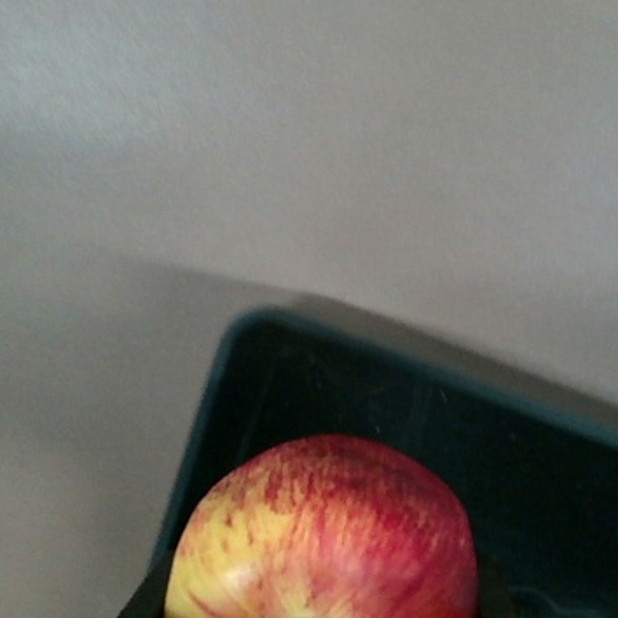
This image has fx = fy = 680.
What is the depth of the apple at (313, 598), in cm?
12.9
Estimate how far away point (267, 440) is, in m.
0.304
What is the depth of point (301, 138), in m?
0.277
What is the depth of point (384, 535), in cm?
12.4
